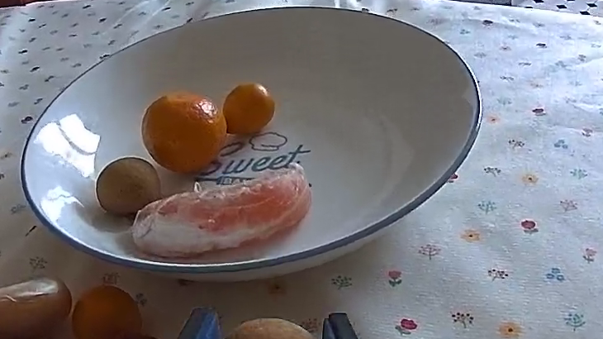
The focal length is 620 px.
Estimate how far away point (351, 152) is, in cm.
28.9
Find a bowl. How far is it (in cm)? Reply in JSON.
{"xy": [387, 68], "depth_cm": 31.1}
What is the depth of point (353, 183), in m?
0.271
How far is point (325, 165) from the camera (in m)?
0.285
